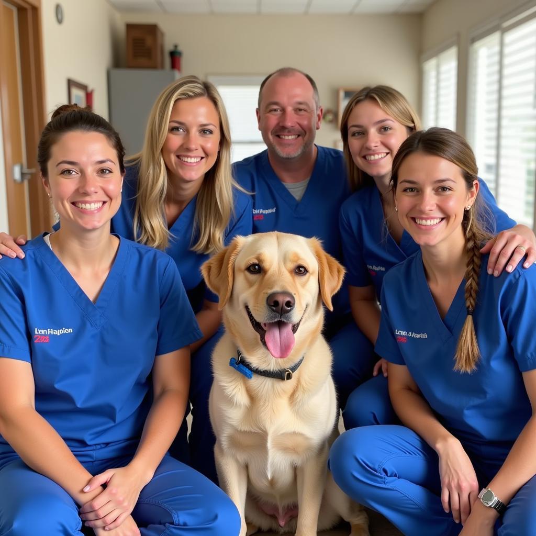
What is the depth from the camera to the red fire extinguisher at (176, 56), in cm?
690.2
